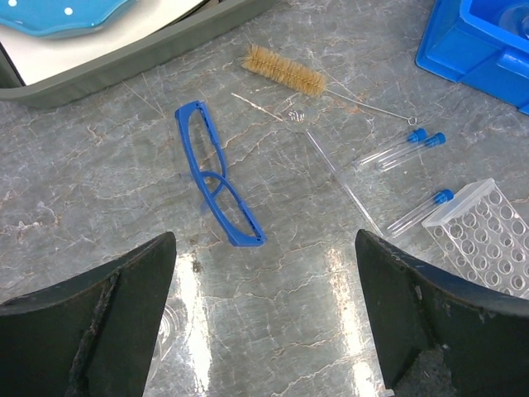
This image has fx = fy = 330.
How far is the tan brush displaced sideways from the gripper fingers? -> Left by 6 millimeters
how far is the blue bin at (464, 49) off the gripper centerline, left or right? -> Right by 201 millimeters
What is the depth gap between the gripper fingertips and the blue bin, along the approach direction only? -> 245 millimeters
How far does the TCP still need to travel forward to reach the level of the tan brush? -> 243 millimeters
